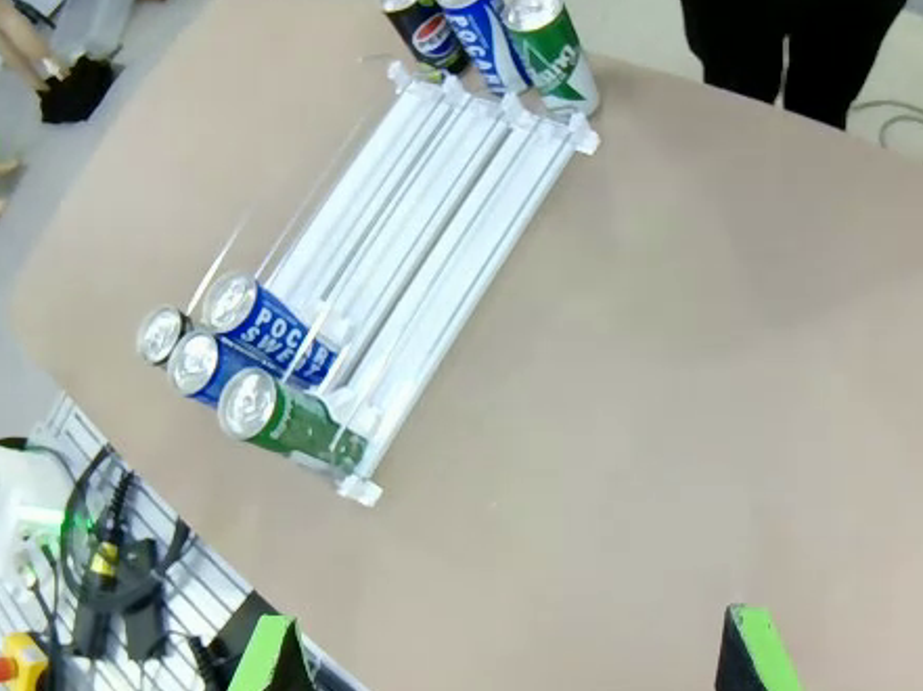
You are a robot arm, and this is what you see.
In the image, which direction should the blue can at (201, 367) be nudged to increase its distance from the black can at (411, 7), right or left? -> left
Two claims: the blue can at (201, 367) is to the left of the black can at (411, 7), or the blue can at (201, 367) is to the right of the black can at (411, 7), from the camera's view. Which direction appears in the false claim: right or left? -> right
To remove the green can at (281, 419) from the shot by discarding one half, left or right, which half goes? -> left
